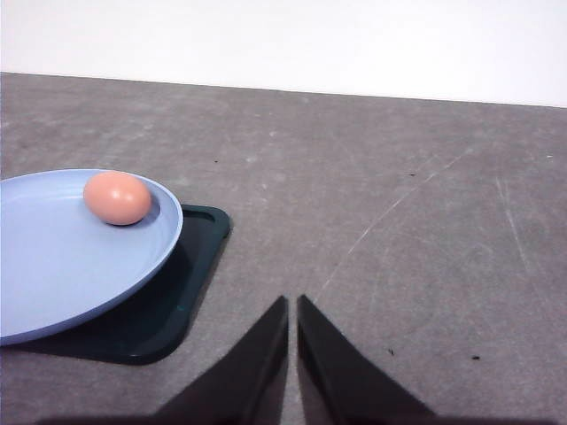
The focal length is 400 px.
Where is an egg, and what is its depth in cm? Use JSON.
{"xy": [118, 197], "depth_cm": 31.8}
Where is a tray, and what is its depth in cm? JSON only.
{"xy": [190, 266], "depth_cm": 30.6}
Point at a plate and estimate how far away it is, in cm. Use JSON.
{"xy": [62, 266], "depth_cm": 29.7}
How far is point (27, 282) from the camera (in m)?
0.283
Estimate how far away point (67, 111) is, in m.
0.572
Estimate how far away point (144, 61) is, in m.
0.691
